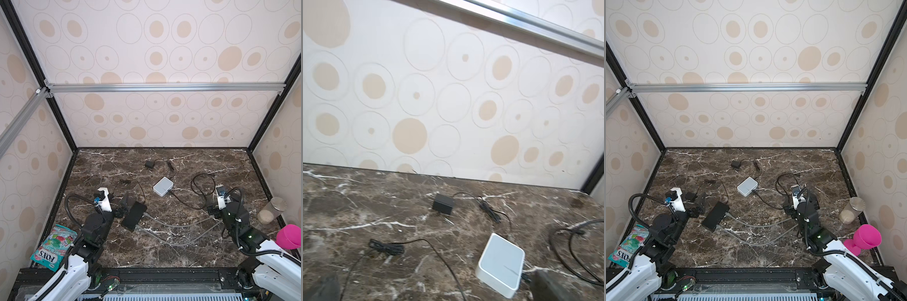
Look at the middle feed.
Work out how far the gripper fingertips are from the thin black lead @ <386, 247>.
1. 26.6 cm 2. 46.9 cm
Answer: 1. 26.6 cm
